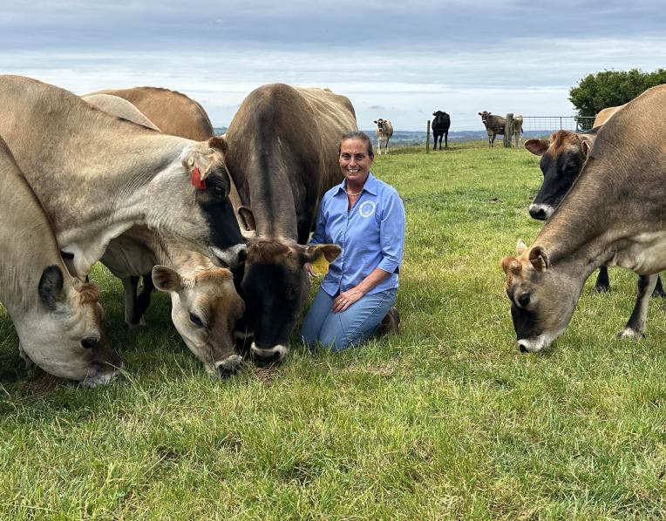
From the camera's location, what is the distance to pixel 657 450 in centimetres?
363

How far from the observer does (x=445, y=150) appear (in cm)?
3553

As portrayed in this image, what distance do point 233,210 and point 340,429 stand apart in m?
2.16

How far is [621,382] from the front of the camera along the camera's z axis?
4535mm

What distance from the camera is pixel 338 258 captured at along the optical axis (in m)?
5.91

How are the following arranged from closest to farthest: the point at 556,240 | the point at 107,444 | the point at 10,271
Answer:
the point at 107,444
the point at 10,271
the point at 556,240

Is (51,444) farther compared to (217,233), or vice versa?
(217,233)

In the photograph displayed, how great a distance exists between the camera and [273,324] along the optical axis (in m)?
5.15

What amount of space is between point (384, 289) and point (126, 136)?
8.47ft

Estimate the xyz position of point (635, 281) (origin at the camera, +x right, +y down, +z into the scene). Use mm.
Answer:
(3581, 253, 7758)

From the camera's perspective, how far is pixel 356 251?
582cm

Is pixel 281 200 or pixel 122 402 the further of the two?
pixel 281 200

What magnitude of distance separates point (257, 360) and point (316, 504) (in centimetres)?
209

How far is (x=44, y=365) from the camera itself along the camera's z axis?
15.8 ft

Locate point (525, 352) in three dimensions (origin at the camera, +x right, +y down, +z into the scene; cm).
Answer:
(157, 75, 535)

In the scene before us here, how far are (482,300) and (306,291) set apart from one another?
235 centimetres

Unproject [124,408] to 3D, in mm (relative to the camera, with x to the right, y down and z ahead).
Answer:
(-1393, 986, 4367)

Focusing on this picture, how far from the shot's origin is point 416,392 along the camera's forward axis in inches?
177

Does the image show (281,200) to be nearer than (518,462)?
No

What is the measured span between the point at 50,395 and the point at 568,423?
11.6ft

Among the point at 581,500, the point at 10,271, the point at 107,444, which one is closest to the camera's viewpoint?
the point at 581,500

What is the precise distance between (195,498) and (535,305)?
130 inches

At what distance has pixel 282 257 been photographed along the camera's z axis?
5.13 meters
